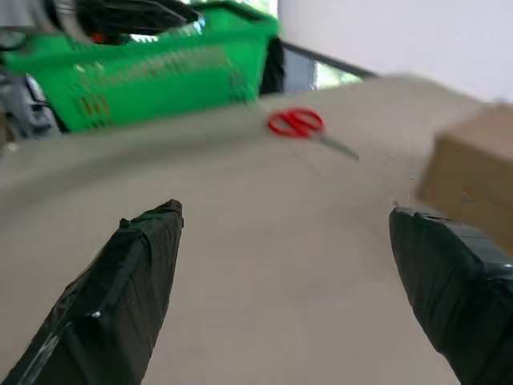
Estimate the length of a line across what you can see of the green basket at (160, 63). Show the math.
Actual size: about 34.7 cm
Endpoints: (41, 87), (267, 43)
Apparent size = sqrt((267 - 41)^2 + (87 - 43)^2) = 230 px
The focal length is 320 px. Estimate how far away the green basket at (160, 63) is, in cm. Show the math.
Distance from the camera = focal length * actual size / apparent size = 320 * 34.7 / 230 = 48.3 cm
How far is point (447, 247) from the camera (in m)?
0.070
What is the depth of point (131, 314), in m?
0.062
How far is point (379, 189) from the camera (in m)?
0.367
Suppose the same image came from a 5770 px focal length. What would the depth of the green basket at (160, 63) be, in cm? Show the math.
Distance from the camera = focal length * actual size / apparent size = 5770 * 34.7 / 230 = 870.5 cm
